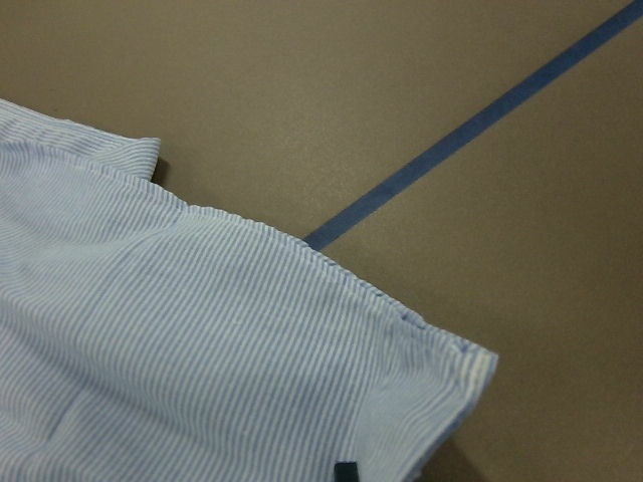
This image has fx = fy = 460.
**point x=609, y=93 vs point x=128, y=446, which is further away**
Point x=609, y=93.

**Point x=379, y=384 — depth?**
17.3 centimetres.

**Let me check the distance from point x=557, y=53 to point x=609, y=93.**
3.5 centimetres.

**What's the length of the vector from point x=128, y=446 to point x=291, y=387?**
6.7 centimetres.

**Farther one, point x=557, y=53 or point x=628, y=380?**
Point x=557, y=53.

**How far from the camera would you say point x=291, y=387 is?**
17.1 centimetres.

